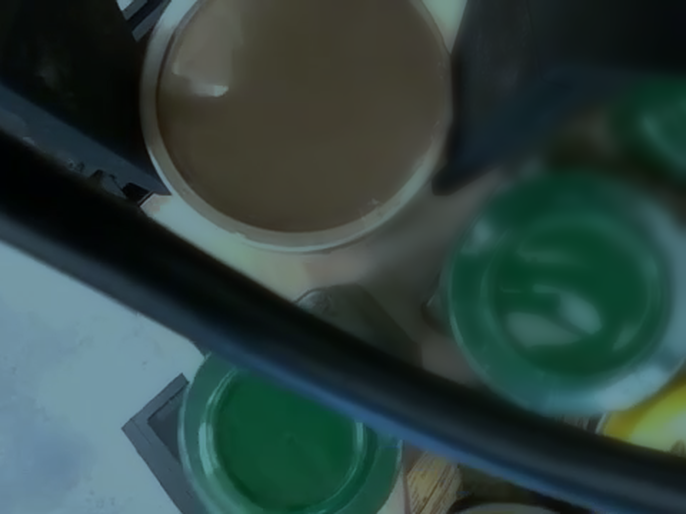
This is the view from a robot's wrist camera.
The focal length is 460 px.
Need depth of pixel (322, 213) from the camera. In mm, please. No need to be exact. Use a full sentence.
The distance from the camera to pixel (322, 213) comes out to 87 mm.

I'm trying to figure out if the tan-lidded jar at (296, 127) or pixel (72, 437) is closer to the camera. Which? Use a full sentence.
Of pixel (72, 437) and the tan-lidded jar at (296, 127), the one nearer the lens is the tan-lidded jar at (296, 127).

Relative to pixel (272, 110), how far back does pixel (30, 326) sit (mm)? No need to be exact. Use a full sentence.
Pixel (30, 326) sits deeper in the scene than pixel (272, 110), by 1126 mm.

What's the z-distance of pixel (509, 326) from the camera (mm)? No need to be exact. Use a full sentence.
The z-distance from the camera to pixel (509, 326) is 83 mm.

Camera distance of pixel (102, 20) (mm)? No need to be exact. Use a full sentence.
The depth of pixel (102, 20) is 78 mm.

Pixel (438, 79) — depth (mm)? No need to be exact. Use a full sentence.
The camera is separated from pixel (438, 79) by 84 mm.

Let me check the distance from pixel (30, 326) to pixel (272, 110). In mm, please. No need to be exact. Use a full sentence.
Measured point to point, pixel (30, 326) and pixel (272, 110) are 1401 mm apart.

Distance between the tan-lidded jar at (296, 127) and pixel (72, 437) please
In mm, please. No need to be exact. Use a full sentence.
Measured point to point, the tan-lidded jar at (296, 127) and pixel (72, 437) are 1374 mm apart.

